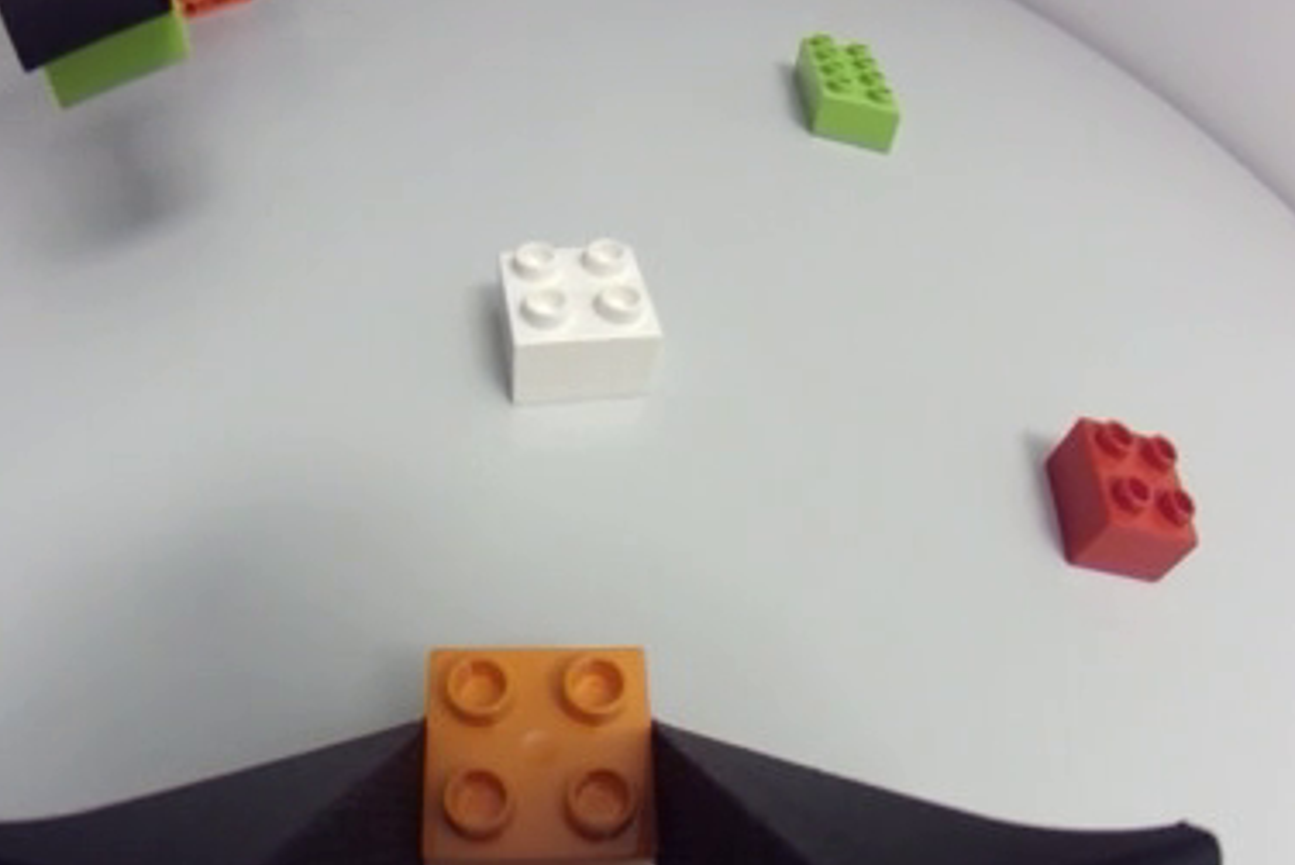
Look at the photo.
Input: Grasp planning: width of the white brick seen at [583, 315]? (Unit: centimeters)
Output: It measures about 3.3 centimeters.
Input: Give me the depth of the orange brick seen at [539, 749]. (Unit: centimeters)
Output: The depth is 10.3 centimeters.
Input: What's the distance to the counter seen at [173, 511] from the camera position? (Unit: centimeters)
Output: Close to 15.3 centimeters.
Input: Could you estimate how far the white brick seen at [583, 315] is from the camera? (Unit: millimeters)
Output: Its depth is about 160 millimeters.
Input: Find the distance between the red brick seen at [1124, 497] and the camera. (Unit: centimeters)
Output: 14.2 centimeters from the camera.
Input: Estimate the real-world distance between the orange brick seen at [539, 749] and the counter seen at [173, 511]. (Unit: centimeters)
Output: approx 9.9 centimeters
